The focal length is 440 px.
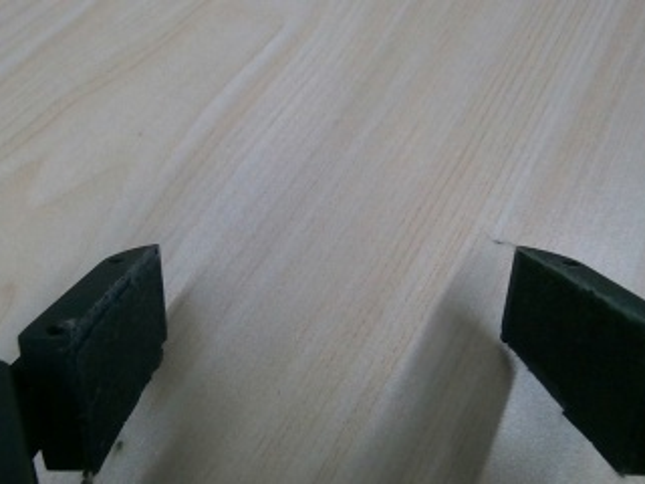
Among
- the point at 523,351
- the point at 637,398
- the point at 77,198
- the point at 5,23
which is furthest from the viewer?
the point at 5,23

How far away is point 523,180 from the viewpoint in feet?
0.413

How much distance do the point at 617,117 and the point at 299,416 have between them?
0.128 m

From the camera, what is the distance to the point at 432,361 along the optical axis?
0.341ft

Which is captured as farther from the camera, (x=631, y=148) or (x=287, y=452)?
(x=631, y=148)

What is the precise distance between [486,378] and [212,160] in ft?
0.295

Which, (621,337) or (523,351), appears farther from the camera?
(523,351)

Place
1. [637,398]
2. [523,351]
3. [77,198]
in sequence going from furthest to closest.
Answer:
1. [77,198]
2. [523,351]
3. [637,398]

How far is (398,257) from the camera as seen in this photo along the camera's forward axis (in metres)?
0.114

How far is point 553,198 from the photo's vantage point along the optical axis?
0.407 feet

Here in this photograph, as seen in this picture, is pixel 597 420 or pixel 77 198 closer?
pixel 597 420

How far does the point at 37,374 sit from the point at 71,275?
0.053m

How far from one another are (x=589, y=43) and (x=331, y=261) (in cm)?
11.8

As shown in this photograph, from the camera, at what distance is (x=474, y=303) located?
0.111 m

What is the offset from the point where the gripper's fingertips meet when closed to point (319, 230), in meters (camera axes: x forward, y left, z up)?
(0.001, 0.004, 0.010)

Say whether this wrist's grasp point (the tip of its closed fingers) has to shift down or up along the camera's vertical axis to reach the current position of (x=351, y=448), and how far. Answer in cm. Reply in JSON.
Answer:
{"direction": "down", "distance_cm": 3.7}

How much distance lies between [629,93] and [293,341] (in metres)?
0.130

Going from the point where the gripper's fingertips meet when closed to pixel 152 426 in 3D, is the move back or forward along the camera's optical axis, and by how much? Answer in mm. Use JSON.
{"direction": "back", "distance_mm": 20}

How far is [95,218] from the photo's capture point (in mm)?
112

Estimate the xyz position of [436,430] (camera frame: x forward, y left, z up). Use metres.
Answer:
(0.098, -0.025, -0.042)

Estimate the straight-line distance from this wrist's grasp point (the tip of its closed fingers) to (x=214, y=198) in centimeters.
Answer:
3.7

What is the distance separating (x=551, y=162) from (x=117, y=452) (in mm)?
135

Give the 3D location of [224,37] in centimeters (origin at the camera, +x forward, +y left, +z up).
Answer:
(14.1, 3.2, 6.7)

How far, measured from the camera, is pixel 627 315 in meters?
0.067

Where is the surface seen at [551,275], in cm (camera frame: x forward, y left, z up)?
(8.0, -4.1, -0.6)

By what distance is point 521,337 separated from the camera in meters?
0.092

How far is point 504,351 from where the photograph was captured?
0.348 feet
